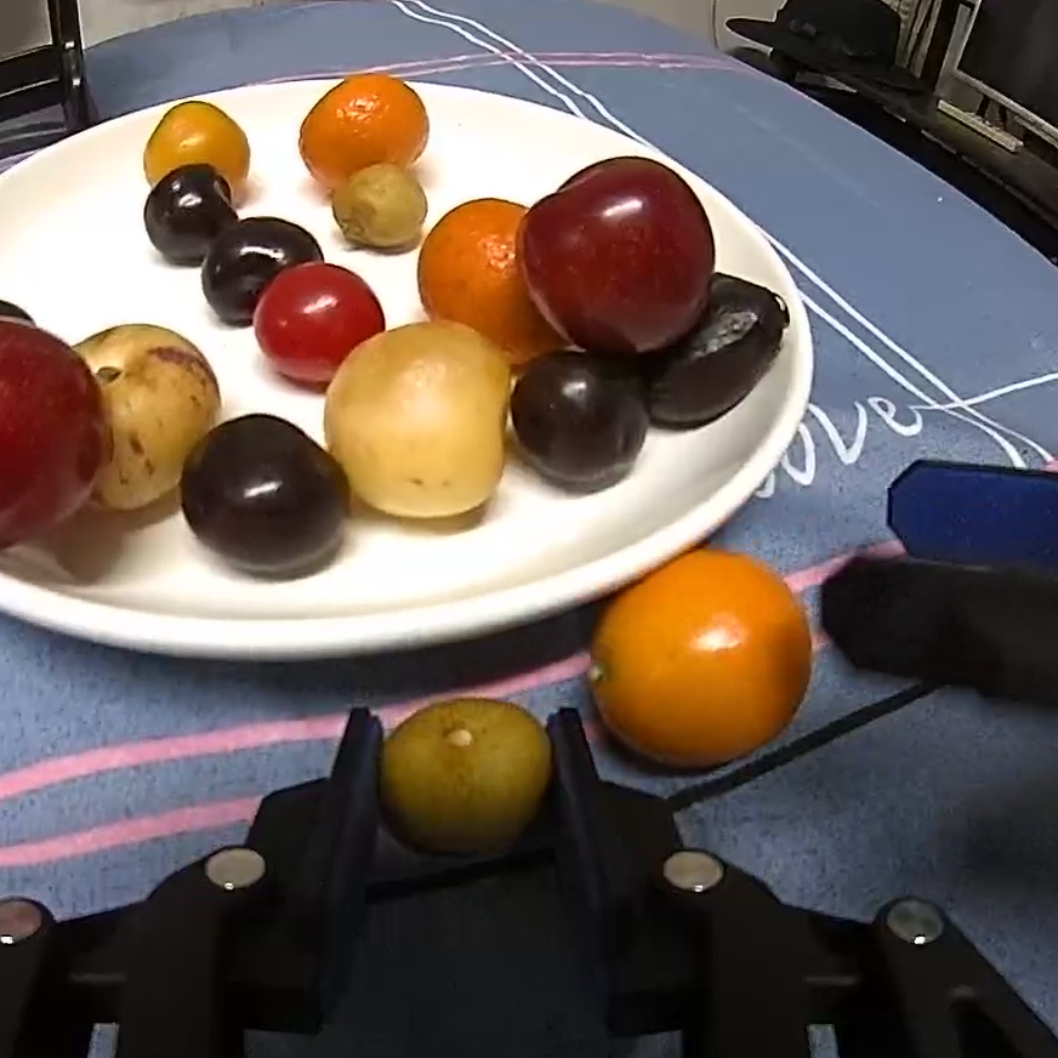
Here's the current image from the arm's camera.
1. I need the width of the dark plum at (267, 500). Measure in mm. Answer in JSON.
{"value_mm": 31}
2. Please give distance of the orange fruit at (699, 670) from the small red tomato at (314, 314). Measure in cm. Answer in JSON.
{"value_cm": 11.0}
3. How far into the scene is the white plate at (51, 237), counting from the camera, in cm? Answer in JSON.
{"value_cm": 20.5}
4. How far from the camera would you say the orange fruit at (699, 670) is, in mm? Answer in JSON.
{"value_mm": 111}
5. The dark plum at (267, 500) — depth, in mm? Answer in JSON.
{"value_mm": 125}
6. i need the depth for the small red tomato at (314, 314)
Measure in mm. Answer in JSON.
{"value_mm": 159}
